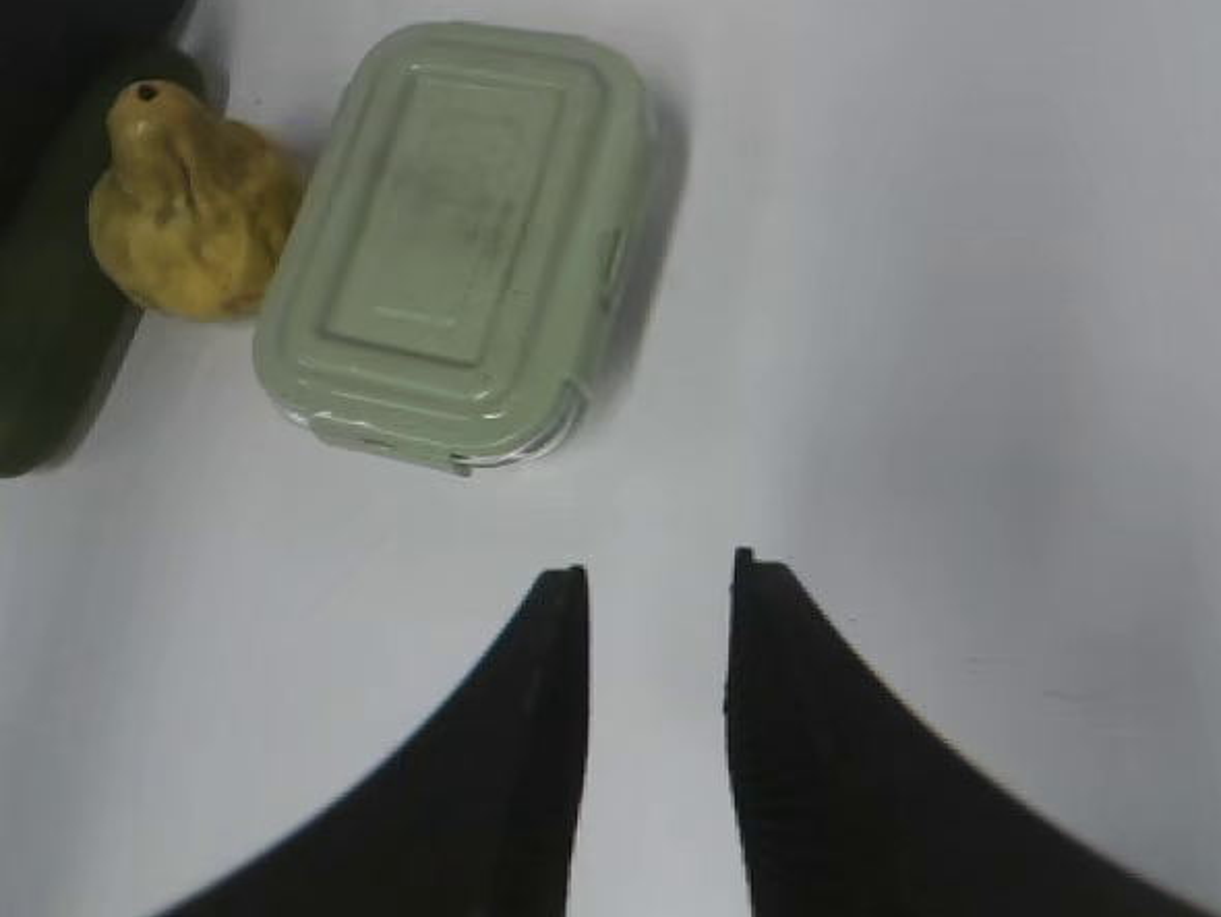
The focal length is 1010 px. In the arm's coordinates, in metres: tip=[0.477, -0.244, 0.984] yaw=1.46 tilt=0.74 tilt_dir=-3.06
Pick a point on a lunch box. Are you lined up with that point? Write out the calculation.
Lunch box: at (458, 243)
Spot straight below the gripper: (760, 689)
Offset right in the picture ≈ -0.083 m
Offset up in the picture ≈ 0.132 m
Picture right, in the arm's axes = (cos(yaw), sin(yaw)) = (cos(1.46), sin(1.46)) = (0.111, 0.994)
Picture up, in the arm's axes = (-sin(yaw), cos(yaw)) = (-0.994, 0.111)
Move = offset right · picture right + offset up · picture up = -0.083 · (0.111, 0.994) + 0.132 · (-0.994, 0.111) = (-0.140, -0.068) m
Goal = tip + move = (0.477, -0.244) + (-0.140, -0.068) = (0.337, -0.312) m
Distance to move = √((-0.140)² + (-0.068)²) = 0.156 m
Lined up (within 0.02 m)? 0.156 ≥ 0.02, so no
